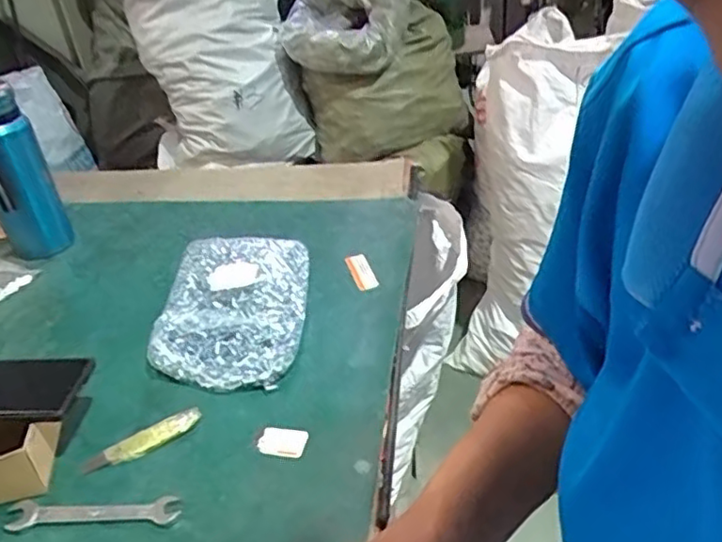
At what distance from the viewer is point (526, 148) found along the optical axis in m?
1.186

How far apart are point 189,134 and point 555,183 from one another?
1015 mm

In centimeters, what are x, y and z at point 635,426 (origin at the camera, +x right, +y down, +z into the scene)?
(10.4, 5.9, 24.3)

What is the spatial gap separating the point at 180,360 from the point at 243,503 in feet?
0.623

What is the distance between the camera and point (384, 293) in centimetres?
75.8

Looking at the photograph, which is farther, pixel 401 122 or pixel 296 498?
pixel 401 122

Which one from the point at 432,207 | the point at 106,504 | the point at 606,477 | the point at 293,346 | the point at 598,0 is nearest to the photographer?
the point at 606,477

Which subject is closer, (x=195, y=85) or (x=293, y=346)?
(x=293, y=346)

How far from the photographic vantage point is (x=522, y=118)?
3.786 feet

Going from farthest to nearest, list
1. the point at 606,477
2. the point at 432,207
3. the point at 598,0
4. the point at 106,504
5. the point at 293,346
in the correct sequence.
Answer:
1. the point at 598,0
2. the point at 432,207
3. the point at 293,346
4. the point at 106,504
5. the point at 606,477

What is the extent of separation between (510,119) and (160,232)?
2.138 feet

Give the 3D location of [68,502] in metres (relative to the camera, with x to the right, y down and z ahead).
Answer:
(-0.238, 0.188, 0.523)

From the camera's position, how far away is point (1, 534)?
1.624ft

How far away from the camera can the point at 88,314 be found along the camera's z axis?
0.751 m

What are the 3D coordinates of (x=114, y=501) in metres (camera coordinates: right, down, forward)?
(-0.201, 0.187, 0.524)

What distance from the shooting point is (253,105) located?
1468 millimetres

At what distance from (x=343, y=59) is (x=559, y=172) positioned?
1.525 ft

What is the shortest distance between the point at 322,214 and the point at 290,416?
15.54 inches

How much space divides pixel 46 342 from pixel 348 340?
0.338m

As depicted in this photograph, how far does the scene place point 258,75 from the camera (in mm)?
1361

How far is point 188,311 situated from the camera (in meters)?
0.723

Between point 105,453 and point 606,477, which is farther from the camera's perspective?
point 105,453

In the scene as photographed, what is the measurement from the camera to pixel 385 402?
1.986 feet
